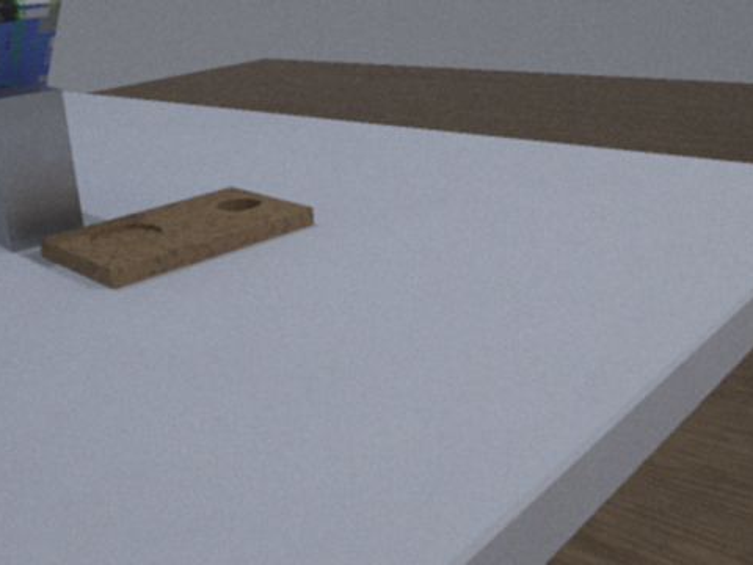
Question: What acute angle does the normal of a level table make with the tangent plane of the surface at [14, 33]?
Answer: 41°

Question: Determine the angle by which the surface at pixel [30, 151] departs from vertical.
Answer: 0°

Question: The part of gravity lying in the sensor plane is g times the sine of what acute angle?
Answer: 69°

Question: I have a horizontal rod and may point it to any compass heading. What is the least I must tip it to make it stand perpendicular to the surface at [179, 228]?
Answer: 90°

